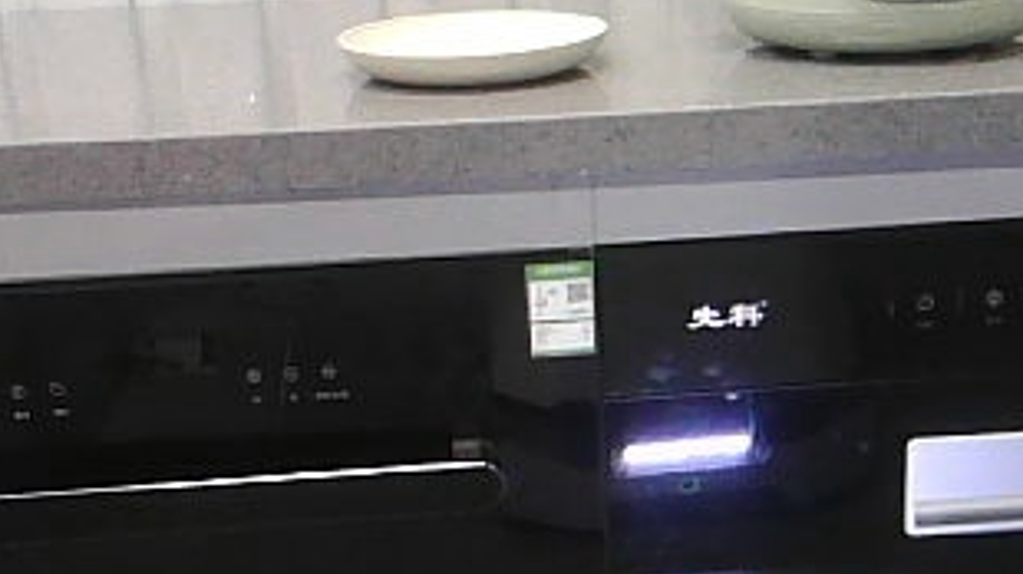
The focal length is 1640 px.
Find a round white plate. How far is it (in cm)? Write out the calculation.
Location: (457, 57)
Edges: (341, 47), (592, 47)
Size in the image = 592 - 341 = 251 px
True size ≈ 17.6 cm
Distance from the camera = focal length × true size / size in the image = 1640 × 17.6 / 251 = 115.0 cm
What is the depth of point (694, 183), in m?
1.05
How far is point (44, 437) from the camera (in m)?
1.07
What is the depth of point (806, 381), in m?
1.08
